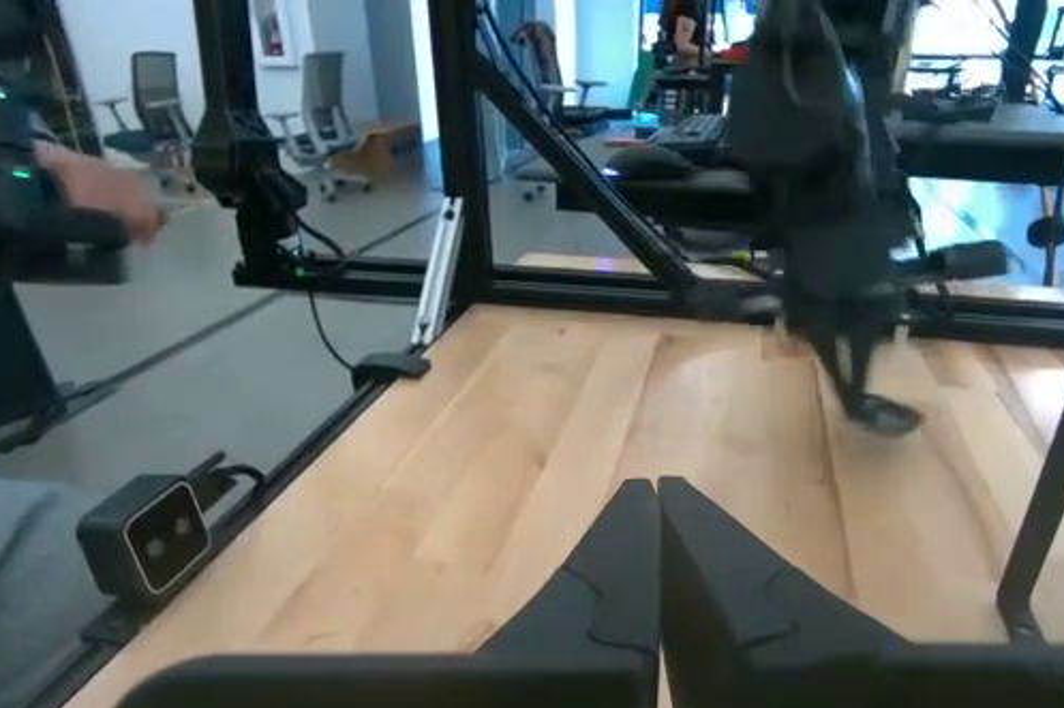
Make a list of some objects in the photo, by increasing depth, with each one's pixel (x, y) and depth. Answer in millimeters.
1. black camera: [142, 540]; 322 mm
2. gray office chair: [322, 131]; 4680 mm
3. cardboard box: [382, 146]; 4907 mm

